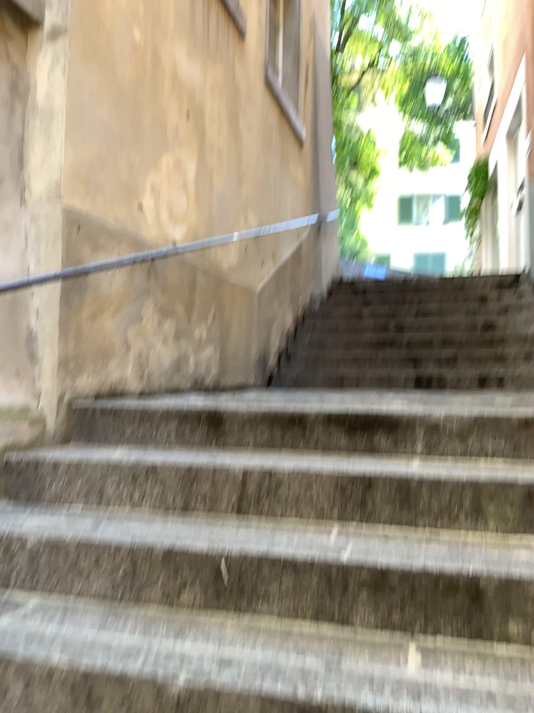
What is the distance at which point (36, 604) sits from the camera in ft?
5.00

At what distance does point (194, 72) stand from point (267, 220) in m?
1.55

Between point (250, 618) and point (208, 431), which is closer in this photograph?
point (250, 618)

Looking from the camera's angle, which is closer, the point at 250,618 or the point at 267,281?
the point at 250,618

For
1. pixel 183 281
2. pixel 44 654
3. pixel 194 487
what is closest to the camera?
pixel 44 654

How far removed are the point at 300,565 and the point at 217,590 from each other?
223mm

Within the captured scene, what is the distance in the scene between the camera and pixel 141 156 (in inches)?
112

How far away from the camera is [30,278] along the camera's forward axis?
218 centimetres

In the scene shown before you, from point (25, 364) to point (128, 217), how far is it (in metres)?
0.89

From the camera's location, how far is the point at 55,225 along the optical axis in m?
2.25

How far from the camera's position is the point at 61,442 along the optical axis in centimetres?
219

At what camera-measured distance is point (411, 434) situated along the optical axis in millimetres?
1974

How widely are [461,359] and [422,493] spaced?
10.9 feet

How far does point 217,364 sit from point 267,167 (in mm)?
2046

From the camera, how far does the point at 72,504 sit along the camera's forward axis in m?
1.89

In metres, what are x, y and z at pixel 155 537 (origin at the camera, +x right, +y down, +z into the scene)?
(-0.29, 0.48, 1.55)

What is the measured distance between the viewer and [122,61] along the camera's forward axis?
2.70 metres

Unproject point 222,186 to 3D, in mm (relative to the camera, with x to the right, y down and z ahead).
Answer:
(-300, -1103, 3908)

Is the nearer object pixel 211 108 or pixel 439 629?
pixel 439 629

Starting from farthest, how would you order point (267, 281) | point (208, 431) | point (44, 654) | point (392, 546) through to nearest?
1. point (267, 281)
2. point (208, 431)
3. point (392, 546)
4. point (44, 654)

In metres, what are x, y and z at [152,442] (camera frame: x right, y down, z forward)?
(-0.41, 0.32, 2.13)

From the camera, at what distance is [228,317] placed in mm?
3988

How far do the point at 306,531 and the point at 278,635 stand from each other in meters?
0.33
